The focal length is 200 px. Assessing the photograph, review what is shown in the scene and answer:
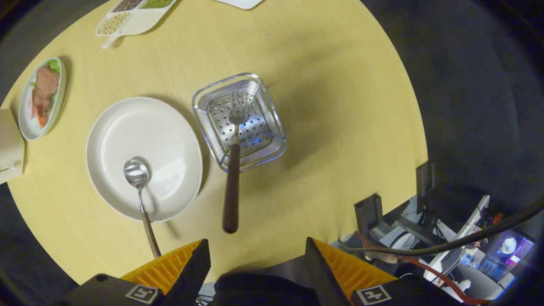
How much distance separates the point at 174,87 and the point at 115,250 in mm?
393

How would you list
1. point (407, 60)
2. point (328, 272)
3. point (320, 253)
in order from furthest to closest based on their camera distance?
1. point (407, 60)
2. point (320, 253)
3. point (328, 272)

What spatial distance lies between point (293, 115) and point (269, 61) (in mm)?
109

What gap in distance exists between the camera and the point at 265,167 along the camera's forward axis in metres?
0.31

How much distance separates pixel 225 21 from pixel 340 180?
0.38m

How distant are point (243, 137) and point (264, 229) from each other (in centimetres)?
17.8

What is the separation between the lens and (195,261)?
0.344 feet

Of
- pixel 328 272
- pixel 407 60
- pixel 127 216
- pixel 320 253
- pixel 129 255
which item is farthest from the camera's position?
pixel 407 60

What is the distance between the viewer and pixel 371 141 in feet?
1.11

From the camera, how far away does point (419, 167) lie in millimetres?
369

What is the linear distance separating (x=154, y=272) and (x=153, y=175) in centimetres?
23.5

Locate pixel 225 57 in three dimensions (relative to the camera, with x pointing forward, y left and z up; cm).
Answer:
(28.4, 7.1, 17.5)

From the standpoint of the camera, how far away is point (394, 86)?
336 mm

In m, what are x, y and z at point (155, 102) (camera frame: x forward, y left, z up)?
(0.247, 0.164, 0.085)

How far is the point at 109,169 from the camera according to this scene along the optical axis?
259 millimetres

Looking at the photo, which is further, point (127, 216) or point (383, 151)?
point (383, 151)

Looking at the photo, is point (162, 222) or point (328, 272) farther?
point (162, 222)

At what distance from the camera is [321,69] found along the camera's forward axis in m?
0.31

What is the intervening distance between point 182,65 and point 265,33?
0.15 meters

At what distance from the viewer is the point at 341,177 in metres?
0.34

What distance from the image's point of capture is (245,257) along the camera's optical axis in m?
0.32

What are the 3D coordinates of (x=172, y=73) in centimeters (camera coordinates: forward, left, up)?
(27.2, 15.6, 15.0)

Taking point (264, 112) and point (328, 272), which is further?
point (264, 112)
